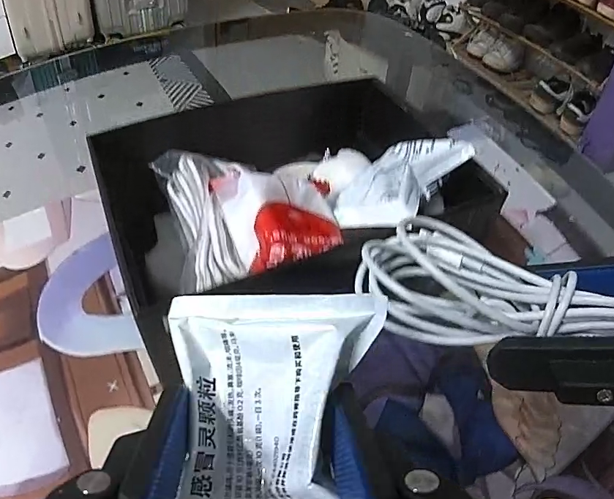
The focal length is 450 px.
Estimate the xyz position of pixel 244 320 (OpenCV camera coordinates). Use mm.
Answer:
(-16, 18, 115)

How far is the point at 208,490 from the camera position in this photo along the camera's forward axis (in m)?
0.103

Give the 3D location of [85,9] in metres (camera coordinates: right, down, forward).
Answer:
(-0.721, -0.835, 1.237)

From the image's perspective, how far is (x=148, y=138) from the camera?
214 mm

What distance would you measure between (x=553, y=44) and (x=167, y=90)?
135.9cm

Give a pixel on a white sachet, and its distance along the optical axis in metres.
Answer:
[262,408], 0.112 metres

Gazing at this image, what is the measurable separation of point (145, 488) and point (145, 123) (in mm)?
184

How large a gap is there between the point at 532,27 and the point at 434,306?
5.118ft

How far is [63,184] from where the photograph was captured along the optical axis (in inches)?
12.17

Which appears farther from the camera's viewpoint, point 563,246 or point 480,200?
point 563,246

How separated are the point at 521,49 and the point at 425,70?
132.1cm

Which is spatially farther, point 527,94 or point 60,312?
point 527,94

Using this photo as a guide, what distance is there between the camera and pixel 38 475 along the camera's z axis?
0.153 m

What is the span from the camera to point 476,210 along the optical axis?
195mm

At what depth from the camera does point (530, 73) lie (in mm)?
1504

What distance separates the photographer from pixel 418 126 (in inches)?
9.31

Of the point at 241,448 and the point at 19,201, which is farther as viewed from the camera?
the point at 19,201

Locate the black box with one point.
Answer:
(123, 203)

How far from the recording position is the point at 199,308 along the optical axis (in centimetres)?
12.2
